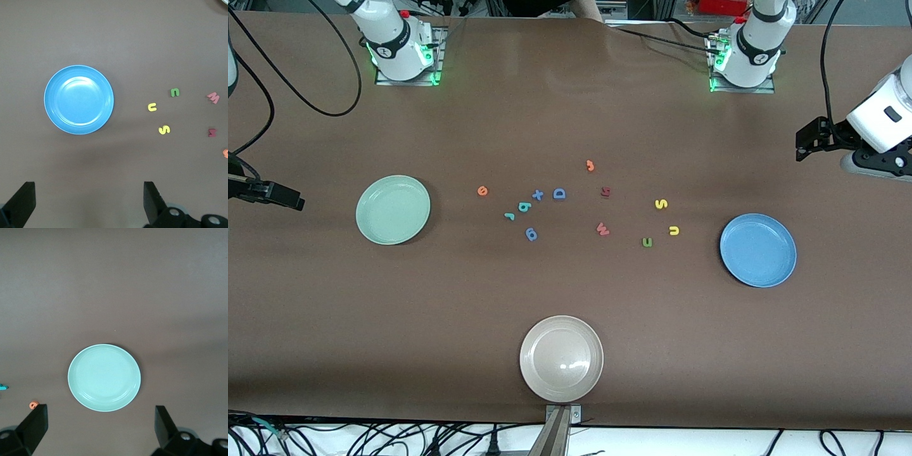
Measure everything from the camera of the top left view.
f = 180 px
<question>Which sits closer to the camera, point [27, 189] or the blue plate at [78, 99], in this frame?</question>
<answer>point [27, 189]</answer>
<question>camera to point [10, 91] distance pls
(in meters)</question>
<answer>0.518 m</answer>
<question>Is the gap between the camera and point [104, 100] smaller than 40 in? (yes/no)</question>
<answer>yes</answer>
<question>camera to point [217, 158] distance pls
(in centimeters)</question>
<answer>60.7 cm</answer>
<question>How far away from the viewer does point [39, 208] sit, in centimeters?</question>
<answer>57.8 cm</answer>
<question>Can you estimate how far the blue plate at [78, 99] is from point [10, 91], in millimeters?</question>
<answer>202 mm</answer>
